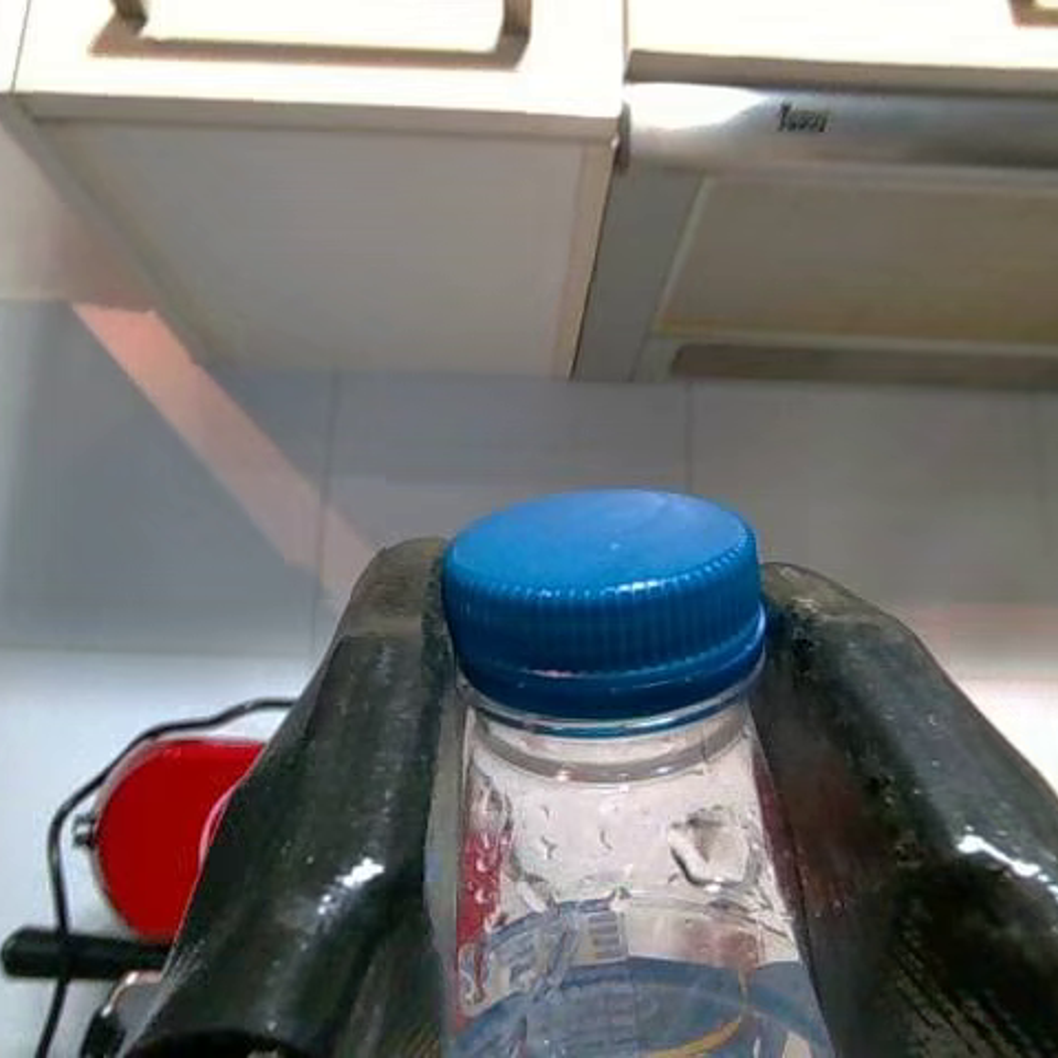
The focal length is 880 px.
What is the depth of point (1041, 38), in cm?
44.1
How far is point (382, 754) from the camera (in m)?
0.060
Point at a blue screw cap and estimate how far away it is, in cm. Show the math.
Location: (600, 576)
Endpoints: (450, 629), (761, 590)
Span in the image = √((761 - 450)² + (629 - 590)²) = 313 px
Actual span ≈ 2.8 cm
Depth = focal length · actual span / span in the image = 880 · 2.8 / 313 = 7.9 cm
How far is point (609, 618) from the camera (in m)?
0.070
